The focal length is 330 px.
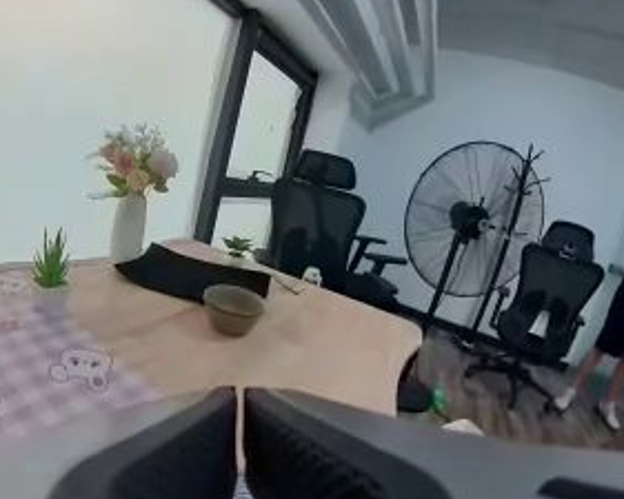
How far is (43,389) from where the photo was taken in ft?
0.995

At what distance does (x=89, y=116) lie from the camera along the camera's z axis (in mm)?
916

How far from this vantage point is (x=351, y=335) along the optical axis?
2.443 feet

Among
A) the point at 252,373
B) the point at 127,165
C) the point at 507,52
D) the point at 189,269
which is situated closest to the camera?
the point at 252,373

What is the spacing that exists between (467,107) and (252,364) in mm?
3169

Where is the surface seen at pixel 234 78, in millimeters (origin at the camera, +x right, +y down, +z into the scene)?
(-350, -824, 1452)

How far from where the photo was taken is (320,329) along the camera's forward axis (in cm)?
73.0

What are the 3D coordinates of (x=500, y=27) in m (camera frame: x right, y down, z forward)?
(1.867, -2.015, 2.683)

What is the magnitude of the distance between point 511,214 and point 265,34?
88.17 inches

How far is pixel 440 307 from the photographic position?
3.126 m

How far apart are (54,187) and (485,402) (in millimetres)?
2614

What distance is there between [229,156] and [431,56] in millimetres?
1531

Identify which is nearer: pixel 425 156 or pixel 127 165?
pixel 127 165

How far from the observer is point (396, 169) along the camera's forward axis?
3114 mm

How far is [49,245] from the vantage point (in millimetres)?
431

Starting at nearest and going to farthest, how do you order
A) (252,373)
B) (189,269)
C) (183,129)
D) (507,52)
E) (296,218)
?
(252,373) < (189,269) < (183,129) < (296,218) < (507,52)

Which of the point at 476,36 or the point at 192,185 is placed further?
the point at 476,36

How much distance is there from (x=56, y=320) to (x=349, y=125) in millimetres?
2467

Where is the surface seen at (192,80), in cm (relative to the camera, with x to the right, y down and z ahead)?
(-51.0, -75.3, 130.4)

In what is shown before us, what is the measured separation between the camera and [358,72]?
2.325 metres

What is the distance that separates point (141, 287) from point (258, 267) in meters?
0.413

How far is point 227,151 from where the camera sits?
1567 millimetres
